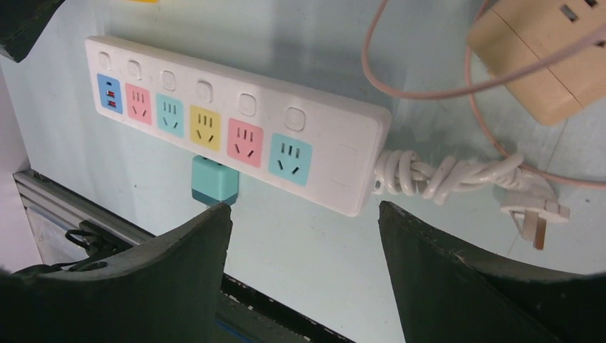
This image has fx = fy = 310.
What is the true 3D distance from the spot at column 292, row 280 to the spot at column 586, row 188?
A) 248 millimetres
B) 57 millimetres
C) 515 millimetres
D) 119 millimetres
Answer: A
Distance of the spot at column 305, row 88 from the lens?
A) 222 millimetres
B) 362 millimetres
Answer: A
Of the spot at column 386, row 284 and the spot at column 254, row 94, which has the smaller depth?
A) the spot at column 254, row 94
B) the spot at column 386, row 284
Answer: A
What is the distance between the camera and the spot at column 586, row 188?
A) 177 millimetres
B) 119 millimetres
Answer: A
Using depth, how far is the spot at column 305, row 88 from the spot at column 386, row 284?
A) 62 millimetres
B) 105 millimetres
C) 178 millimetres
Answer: C
